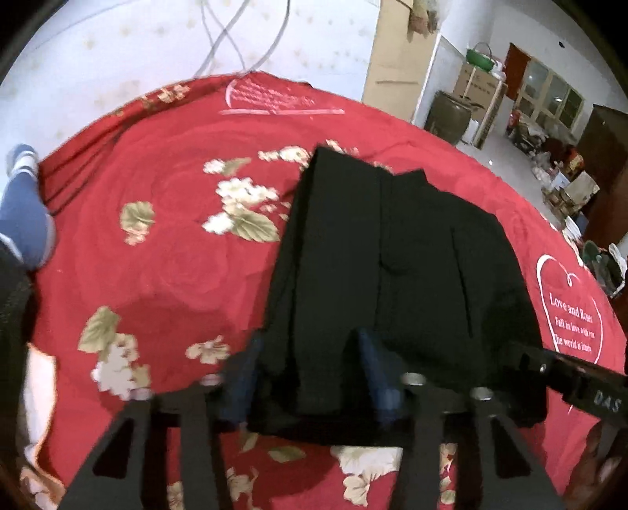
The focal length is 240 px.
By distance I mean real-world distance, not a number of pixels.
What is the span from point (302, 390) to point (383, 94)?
46.33 inches

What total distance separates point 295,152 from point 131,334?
229mm

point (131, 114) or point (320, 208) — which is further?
point (131, 114)

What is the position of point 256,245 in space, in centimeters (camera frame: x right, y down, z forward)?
(-3.8, -1.7, 16.8)

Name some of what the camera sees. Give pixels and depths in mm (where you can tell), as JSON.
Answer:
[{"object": "black pants", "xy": [397, 275], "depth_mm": 138}, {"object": "red rose-print bedspread", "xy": [177, 255], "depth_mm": 156}, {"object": "blue sock", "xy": [24, 212]}]

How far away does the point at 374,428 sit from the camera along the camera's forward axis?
0.310 ft

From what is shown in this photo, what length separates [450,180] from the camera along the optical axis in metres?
0.247

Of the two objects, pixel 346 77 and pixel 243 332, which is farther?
pixel 346 77

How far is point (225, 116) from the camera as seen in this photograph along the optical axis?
0.272 meters

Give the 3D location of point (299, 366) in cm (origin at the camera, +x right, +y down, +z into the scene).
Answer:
(-0.5, 4.3, 10.1)

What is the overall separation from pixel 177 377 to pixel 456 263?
0.196 metres

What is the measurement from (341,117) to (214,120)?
187 mm

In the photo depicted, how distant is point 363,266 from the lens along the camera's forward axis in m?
0.133

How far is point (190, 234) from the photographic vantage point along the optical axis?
0.167m

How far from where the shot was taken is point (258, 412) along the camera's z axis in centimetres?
9.6

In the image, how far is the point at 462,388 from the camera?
10.7 centimetres

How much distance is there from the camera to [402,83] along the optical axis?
2.953ft

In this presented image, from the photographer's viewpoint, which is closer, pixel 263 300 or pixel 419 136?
pixel 263 300
